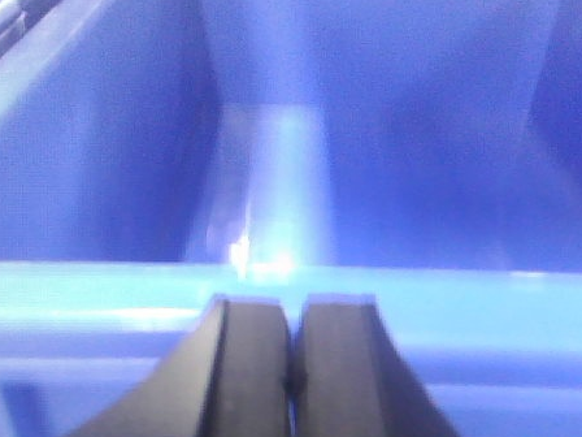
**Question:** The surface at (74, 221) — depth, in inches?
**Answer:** Roughly 11 inches.

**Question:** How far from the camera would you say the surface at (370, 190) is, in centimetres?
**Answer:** Looks like 49 centimetres.

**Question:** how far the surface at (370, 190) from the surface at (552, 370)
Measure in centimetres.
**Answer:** That's roughly 36 centimetres.

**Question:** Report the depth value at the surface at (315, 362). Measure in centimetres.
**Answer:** About 10 centimetres from the camera.

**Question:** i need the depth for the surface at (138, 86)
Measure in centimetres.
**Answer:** Approximately 37 centimetres.

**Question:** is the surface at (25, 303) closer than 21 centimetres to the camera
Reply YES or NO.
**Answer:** YES

